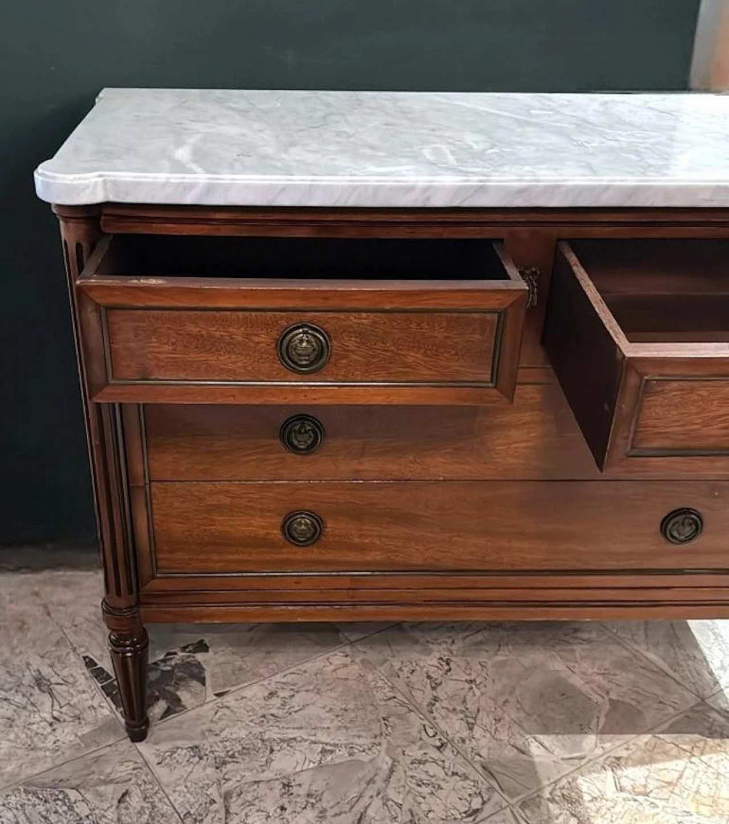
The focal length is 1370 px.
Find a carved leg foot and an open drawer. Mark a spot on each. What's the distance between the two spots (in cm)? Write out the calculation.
Carved leg foot: at (130, 670), depth: about 207.4 cm
Open drawer: at (301, 320), depth: about 172.2 cm
Difference across the image: about 57.7 cm
Depth difference = 207.4 - 172.2 = 35.2 cm
Straight-line distance = sqrt(difference across the image^2 + depth difference^2) = sqrt(57.7^2 + 35.2^2) = 67.6 cm
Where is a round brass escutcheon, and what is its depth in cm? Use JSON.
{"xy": [304, 347], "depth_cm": 173.9}
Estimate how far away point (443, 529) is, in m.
2.018
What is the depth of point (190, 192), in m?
1.732
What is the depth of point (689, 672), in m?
2.326
